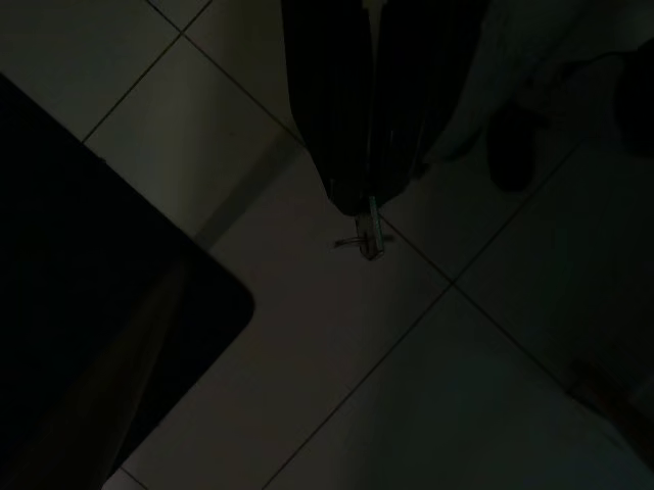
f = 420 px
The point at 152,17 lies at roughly 625mm from the camera.
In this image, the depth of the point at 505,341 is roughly 678mm.
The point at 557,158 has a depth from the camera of 660mm.
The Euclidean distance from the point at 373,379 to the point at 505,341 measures 226mm.
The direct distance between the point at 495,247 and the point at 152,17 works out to 639mm.
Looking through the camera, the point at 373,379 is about 673mm away.
